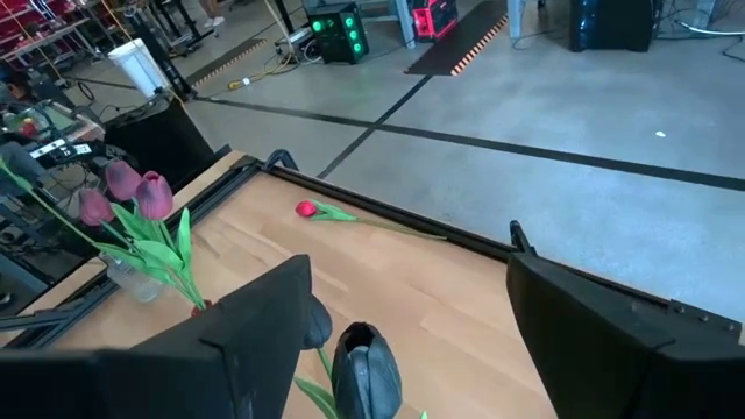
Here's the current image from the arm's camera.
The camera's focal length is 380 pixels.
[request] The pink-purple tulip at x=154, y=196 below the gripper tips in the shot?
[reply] No.
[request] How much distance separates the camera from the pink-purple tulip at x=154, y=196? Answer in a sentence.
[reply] The camera sees the pink-purple tulip at x=154, y=196 at a depth of 35.9 cm.
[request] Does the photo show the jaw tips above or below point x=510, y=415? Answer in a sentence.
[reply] In the photo, the jaw tips are above point x=510, y=415.
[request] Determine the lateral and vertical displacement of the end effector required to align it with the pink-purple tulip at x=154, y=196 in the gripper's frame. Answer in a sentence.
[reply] It's 22.0 cm to the left and 6.1 cm down in the gripper's frame.
